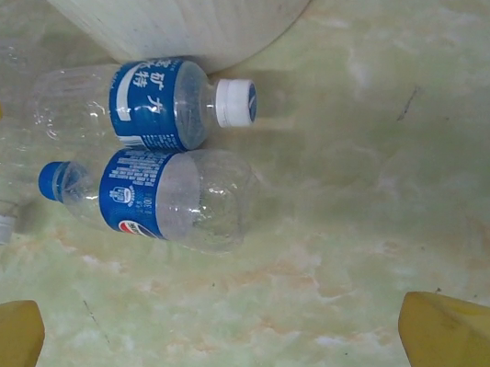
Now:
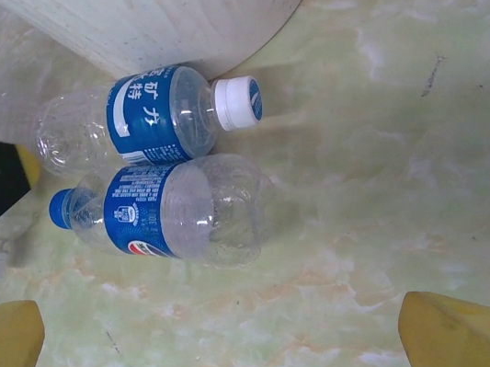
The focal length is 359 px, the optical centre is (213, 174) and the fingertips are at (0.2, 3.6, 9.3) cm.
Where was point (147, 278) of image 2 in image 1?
[129, 255]
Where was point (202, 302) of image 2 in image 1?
[180, 281]
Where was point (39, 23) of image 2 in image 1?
out of view
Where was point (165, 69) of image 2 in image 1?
[171, 61]
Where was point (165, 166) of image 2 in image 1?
[161, 153]
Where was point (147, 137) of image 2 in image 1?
[148, 124]
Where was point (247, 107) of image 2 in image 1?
[245, 109]
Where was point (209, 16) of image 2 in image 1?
[219, 17]
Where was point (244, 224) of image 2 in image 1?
[232, 217]
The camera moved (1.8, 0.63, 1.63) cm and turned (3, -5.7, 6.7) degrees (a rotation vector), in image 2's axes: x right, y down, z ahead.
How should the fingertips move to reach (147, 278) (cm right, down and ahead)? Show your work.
In image 1: (129, 255)
Lens distortion: small
Corrected for the turn = (129, 255) rotated by (-3, 5.7, -6.7) degrees = (176, 281)
Shift in x = 176 - 147 = 29 px
Pixels from centre = 176 - 213 = -37 px
Depth = (focal length · move right - pixels from centre · move ahead) / shift = (359 · 1.8 - (-37) · 1.63) / 29 = (646.2 - (-60.31)) / 29 = 706.51 / 29 = 24.4 cm
Right of the camera = (x - centre x) · depth / focal length = (147 - 213) · 24.4 / 359 = -4.5 cm
Down from the camera = (y - centre y) · depth / focal length = (278 - 174) · 24.4 / 359 = 7.1 cm
Offset = (right, down, depth) - fingertips = (-4.5, 7.1, 24.4) - (0.2, 3.6, 9.3) = (-4.7, 3.5, 15.1) cm
Is that point where the fingertips would close? no
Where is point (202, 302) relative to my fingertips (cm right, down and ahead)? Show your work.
In image 1: (180, 281)
Lens distortion: small
Corrected for the turn = (180, 281) rotated by (-3, 5.7, -6.7) degrees = (229, 303)
Shift in x = 229 - 202 = 27 px
Pixels from centre = 229 - 213 = 16 px
Depth = (focal length · move right - pixels from centre · move ahead) / shift = (359 · 1.8 - 16 · 1.63) / 27 = (646.2 - 26.08) / 27 = 620.12 / 27 = 23.0 cm
Right of the camera = (x - centre x) · depth / focal length = (202 - 213) · 23.0 / 359 = -0.7 cm
Down from the camera = (y - centre y) · depth / focal length = (302 - 174) · 23.0 / 359 = 8.2 cm
Offset = (right, down, depth) - fingertips = (-0.7, 8.2, 23.0) - (0.2, 3.6, 9.3) = (-0.9, 4.6, 13.7) cm
Is that point where the fingertips would close? no
